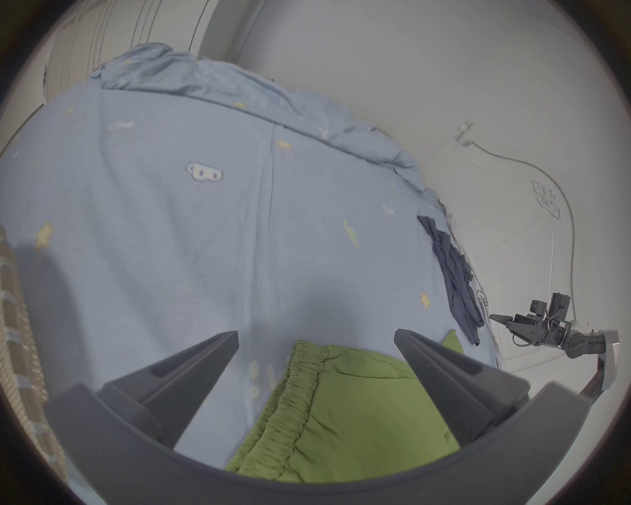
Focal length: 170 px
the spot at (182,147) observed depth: 190 millimetres
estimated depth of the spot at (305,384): 118 millimetres
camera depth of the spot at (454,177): 825 millimetres
